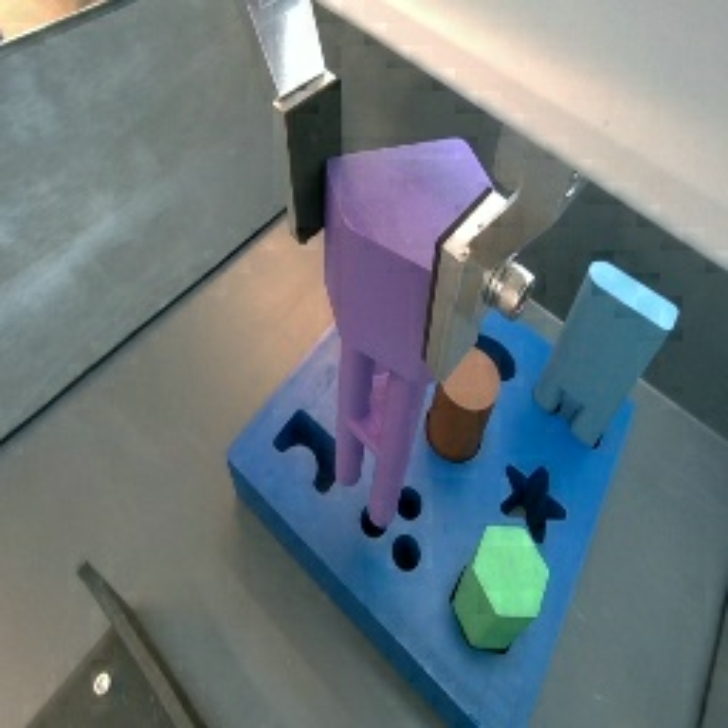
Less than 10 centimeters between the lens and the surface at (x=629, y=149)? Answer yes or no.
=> yes
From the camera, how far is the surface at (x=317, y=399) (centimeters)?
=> 34.3 centimeters
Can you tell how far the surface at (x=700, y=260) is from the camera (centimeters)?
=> 36.9 centimeters
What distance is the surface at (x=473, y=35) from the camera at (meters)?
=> 0.078 meters
